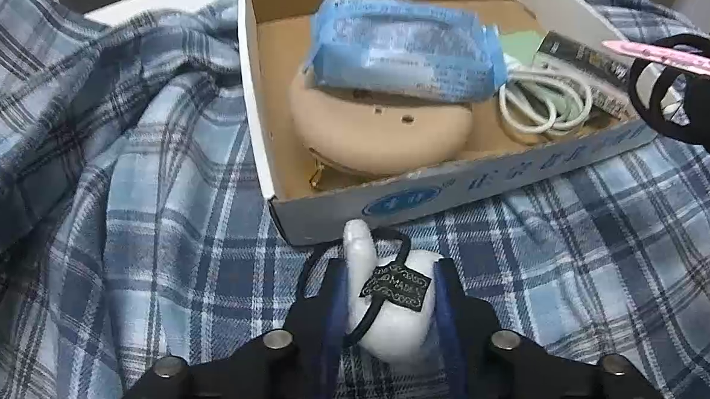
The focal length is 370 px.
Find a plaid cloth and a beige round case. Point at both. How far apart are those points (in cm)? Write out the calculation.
Plaid cloth: at (90, 190), depth: about 12.8 cm
Beige round case: at (378, 128), depth: about 14.6 cm
Gap in the image plane: about 13.4 cm
Depth gap = 14.6 - 12.8 = 1.8 cm
Straight-line distance = sqrt(gap in the image plane^2 + depth gap^2) = sqrt(13.4^2 + 1.8^2) = 13.5 cm
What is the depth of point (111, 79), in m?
0.152
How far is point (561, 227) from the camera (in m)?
0.167
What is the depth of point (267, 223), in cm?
15.6
